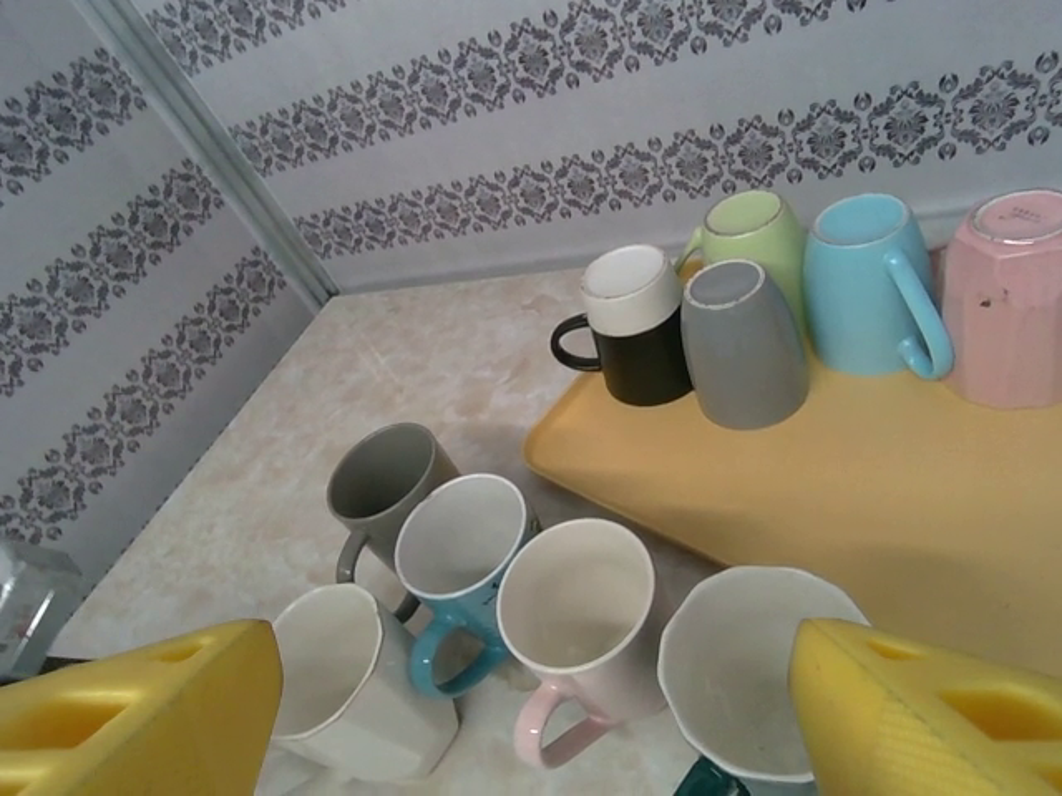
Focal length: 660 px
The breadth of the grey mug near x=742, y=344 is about 7.3 cm.
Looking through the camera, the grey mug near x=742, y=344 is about 41.7 cm away.
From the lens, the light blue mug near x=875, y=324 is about 42.4 cm away.
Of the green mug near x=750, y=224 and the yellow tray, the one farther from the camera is the green mug.
